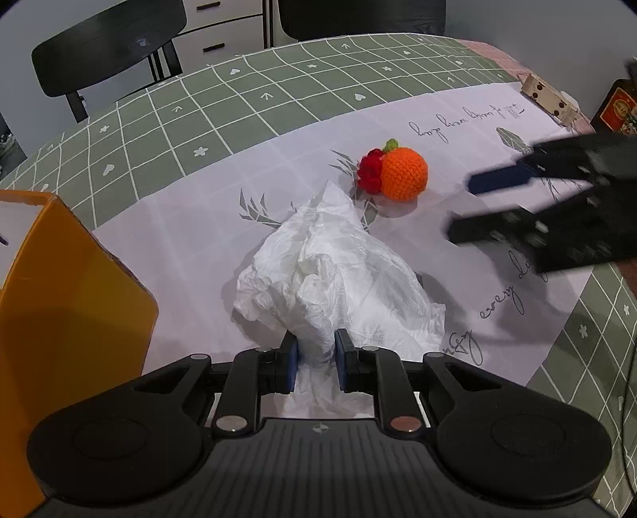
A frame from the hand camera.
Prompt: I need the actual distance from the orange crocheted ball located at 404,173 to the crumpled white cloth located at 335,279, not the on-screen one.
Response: My estimate is 103mm.

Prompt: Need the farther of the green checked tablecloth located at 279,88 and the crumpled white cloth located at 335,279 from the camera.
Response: The green checked tablecloth lies farther out.

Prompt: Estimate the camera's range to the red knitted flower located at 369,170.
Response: The depth is 203mm.

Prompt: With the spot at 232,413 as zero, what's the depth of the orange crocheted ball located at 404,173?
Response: The orange crocheted ball located at 404,173 sits 129mm further back.

